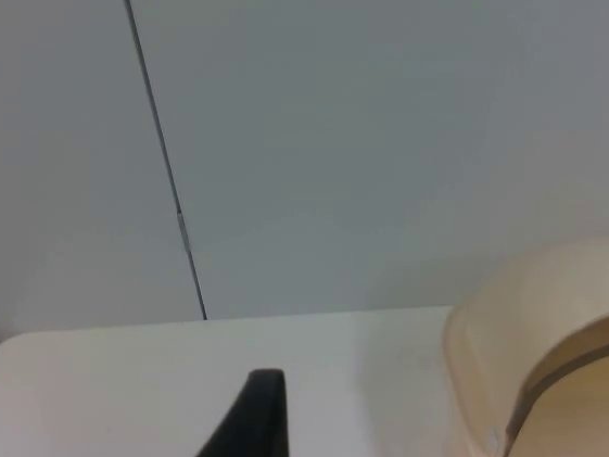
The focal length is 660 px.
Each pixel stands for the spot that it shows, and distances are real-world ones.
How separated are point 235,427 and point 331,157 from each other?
44.0cm

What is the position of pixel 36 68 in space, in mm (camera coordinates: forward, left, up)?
(459, 183, 109)

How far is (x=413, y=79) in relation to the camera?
47.9 cm

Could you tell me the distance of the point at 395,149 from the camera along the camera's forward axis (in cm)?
52.3

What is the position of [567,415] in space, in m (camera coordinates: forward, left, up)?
(0.384, -0.150, -0.107)

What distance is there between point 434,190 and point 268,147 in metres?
0.15

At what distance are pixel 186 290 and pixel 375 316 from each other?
189 millimetres

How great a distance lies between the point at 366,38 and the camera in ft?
1.49

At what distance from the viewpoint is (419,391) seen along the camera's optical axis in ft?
1.97

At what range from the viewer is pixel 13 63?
1.492ft

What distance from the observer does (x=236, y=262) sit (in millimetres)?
608

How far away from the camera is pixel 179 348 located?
25.42 inches

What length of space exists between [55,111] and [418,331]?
38.4 centimetres

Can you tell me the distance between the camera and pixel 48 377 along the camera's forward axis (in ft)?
2.05

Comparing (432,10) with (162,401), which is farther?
(162,401)

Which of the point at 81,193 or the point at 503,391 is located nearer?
the point at 503,391

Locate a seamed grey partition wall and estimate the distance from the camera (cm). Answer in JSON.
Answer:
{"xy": [387, 121], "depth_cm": 50.3}
